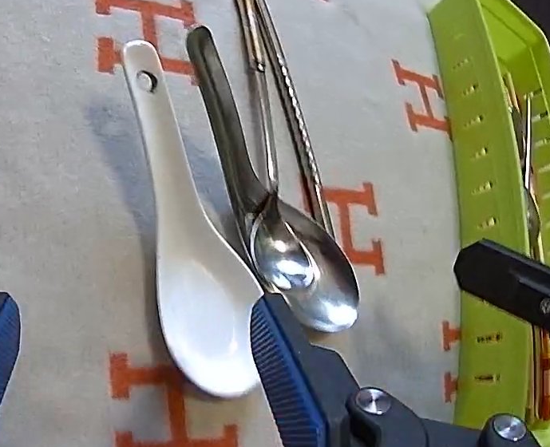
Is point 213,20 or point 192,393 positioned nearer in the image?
point 192,393

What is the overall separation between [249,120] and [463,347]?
0.550 ft

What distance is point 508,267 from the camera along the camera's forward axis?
15.9cm

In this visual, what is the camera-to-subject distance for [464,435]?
0.280 ft

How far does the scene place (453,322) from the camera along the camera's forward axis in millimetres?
252

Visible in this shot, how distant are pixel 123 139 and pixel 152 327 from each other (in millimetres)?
68

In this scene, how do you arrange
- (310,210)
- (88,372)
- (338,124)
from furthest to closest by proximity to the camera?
1. (338,124)
2. (310,210)
3. (88,372)

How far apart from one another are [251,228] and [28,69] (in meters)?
0.10

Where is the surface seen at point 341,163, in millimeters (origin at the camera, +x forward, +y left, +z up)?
(227, -31, 27)

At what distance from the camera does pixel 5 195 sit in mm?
141

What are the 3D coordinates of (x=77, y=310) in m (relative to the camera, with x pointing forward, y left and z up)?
(0.147, 0.062, -0.029)

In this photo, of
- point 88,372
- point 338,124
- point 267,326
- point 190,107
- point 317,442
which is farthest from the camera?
point 338,124

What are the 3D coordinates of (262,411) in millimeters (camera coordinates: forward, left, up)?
(178, 2, -71)

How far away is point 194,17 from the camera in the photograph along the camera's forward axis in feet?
0.65

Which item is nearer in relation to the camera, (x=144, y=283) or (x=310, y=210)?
(x=144, y=283)

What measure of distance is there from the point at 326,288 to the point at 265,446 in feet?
0.21

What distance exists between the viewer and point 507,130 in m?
0.25

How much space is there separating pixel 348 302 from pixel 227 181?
6.7 centimetres

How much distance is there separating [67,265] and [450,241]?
0.20 metres

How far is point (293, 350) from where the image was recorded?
0.10 metres

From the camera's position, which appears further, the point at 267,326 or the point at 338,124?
the point at 338,124

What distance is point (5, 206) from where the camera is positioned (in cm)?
14.0

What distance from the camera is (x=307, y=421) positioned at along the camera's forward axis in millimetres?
84
